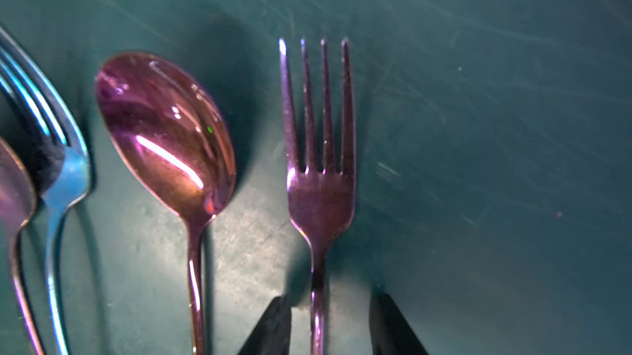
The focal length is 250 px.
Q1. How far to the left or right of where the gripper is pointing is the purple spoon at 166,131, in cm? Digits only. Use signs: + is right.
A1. -4.7

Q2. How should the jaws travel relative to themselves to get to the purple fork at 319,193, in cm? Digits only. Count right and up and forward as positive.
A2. (-0.2, 4.6, 1.1)

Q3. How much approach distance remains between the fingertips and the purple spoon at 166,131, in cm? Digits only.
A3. 0.8

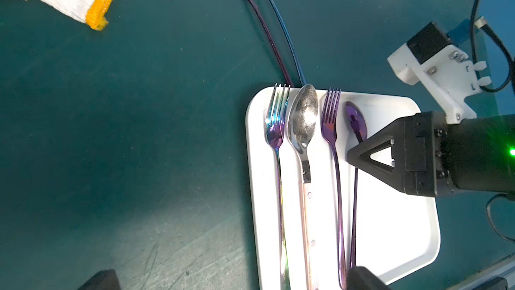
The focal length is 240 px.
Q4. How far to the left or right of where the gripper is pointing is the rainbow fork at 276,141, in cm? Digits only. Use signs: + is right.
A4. 4.2

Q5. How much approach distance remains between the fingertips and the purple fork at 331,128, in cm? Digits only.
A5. 18.7

